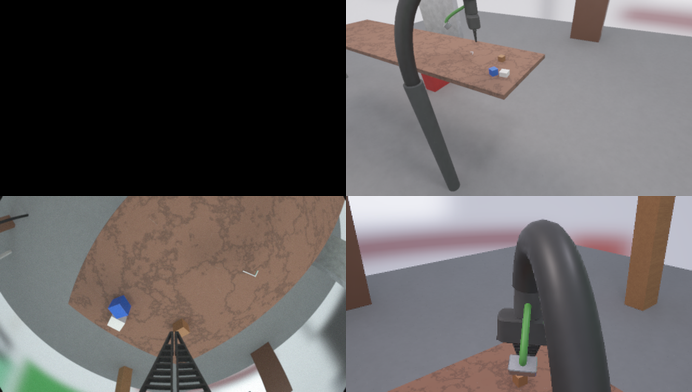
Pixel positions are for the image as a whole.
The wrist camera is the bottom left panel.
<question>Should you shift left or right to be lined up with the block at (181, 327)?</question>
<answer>Right</answer>
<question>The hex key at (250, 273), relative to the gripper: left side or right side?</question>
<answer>Right</answer>
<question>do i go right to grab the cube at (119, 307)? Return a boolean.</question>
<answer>False</answer>
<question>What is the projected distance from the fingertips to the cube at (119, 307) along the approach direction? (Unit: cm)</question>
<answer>10.3 cm</answer>
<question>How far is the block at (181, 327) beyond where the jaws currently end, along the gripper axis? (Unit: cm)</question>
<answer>11.6 cm</answer>
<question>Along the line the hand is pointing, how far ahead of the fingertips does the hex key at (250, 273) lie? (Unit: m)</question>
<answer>0.151 m</answer>
